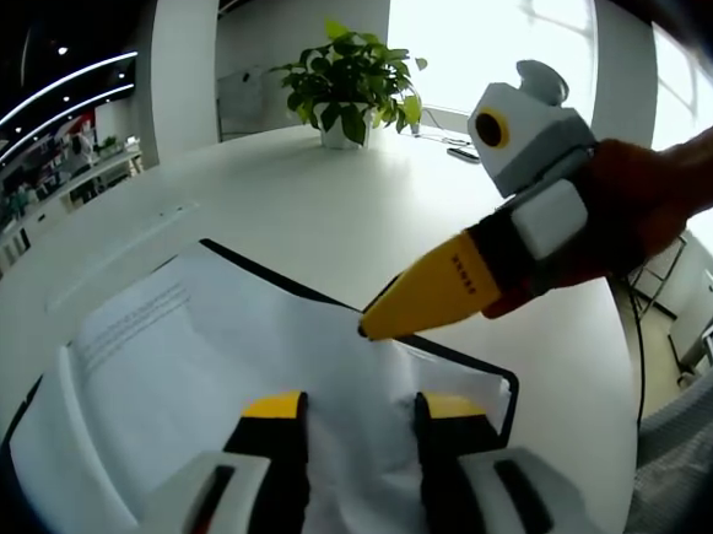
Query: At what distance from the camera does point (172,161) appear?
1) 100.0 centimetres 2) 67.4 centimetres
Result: 2) 67.4 centimetres
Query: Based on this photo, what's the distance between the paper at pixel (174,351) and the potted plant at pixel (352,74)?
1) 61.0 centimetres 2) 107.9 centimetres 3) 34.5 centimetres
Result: 1) 61.0 centimetres
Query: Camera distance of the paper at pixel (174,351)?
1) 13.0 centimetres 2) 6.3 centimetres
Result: 1) 13.0 centimetres
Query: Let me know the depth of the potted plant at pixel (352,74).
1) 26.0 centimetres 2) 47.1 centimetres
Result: 2) 47.1 centimetres
